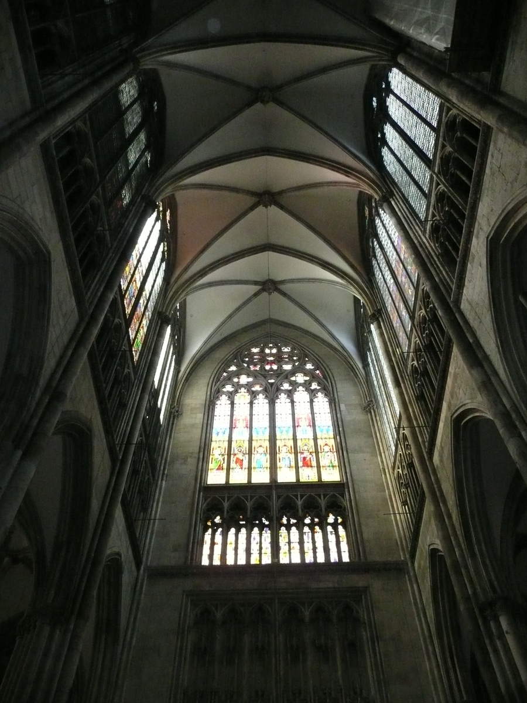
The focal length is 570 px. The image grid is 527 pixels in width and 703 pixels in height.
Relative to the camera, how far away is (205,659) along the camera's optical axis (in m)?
11.7

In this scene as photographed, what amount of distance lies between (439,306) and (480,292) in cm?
110

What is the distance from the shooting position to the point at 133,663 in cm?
1152

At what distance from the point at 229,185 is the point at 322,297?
574 cm

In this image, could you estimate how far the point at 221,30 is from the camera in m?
12.6

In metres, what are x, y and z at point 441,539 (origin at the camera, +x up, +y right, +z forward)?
(-3.15, 2.97, 9.46)

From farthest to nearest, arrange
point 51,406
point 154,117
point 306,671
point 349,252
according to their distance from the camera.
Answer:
point 349,252, point 154,117, point 306,671, point 51,406

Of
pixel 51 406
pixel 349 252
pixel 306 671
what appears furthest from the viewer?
pixel 349 252

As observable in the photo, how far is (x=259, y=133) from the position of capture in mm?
15297

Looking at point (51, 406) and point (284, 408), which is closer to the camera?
point (51, 406)

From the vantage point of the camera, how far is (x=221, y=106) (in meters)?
14.5

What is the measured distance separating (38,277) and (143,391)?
208 inches

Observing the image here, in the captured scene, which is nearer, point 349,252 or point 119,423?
point 119,423

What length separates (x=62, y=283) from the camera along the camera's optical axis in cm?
848

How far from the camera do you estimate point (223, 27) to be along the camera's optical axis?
12.6 m

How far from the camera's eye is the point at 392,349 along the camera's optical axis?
13922mm

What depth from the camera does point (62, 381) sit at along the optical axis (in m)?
7.89

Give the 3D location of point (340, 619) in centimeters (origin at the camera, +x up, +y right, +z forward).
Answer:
(-581, 167, 1226)

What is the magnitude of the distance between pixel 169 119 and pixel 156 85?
868 millimetres

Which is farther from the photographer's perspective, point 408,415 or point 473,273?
point 408,415

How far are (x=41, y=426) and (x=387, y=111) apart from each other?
425 inches

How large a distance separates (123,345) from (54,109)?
5.26 meters

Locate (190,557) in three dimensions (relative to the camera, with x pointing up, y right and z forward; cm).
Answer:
(-498, -178, 1368)
